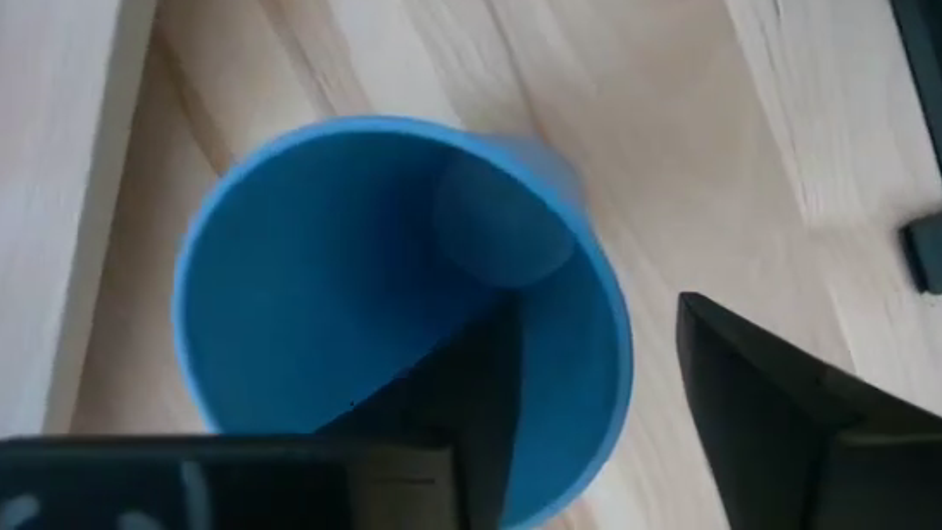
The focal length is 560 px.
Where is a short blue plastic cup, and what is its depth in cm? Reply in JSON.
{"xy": [387, 220], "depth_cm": 16.5}
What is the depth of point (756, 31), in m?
0.173
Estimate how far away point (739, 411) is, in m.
0.079
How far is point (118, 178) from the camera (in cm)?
17.2
